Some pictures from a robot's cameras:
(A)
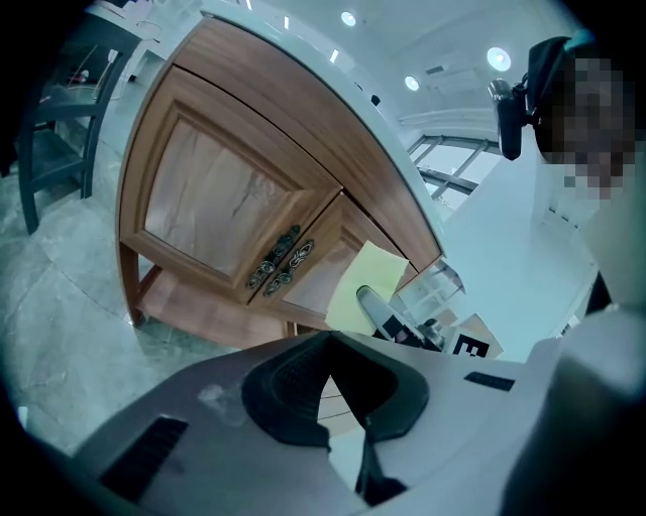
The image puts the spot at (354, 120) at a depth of 5.6 inches.
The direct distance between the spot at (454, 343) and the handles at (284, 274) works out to 9.7 inches.
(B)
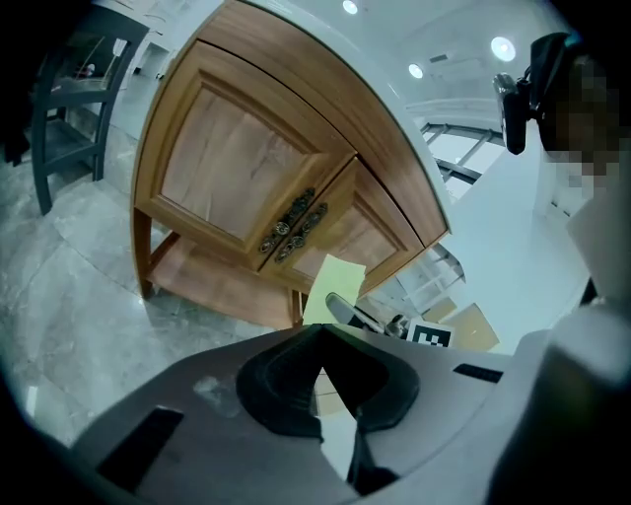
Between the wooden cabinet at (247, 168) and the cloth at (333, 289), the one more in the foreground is the wooden cabinet.
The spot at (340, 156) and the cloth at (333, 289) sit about 8.0 inches from each other.
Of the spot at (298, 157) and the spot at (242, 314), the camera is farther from the spot at (242, 314).
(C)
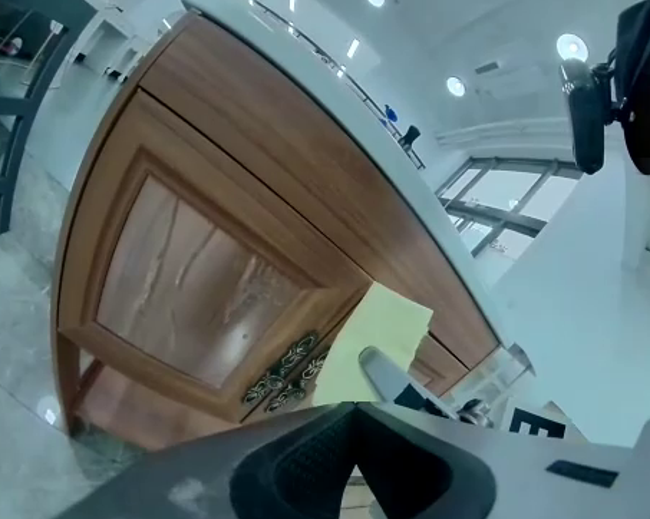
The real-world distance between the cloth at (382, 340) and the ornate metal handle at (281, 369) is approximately 4.7 inches.
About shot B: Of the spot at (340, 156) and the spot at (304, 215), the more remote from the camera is the spot at (304, 215).
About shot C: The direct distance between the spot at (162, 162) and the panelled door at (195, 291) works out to 4.6 inches.
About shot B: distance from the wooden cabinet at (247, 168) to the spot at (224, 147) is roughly 1.7 inches
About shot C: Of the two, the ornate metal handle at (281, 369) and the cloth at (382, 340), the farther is the ornate metal handle.
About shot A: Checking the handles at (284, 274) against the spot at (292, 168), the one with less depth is the spot at (292, 168).
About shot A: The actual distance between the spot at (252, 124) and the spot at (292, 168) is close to 2.7 inches.
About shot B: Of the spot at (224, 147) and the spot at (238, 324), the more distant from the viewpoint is the spot at (238, 324).
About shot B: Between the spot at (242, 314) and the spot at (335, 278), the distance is 15.8 inches.
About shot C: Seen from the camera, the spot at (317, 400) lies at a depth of 7.3 inches.
